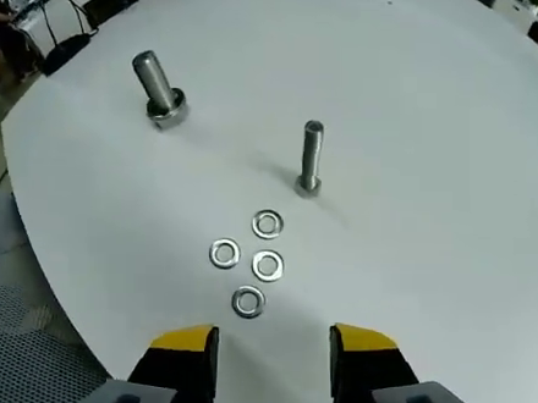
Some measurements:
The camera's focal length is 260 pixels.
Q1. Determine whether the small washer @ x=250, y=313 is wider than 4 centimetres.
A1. nope

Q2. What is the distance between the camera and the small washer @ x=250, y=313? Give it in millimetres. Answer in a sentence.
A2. The camera sees the small washer @ x=250, y=313 at a depth of 144 millimetres.

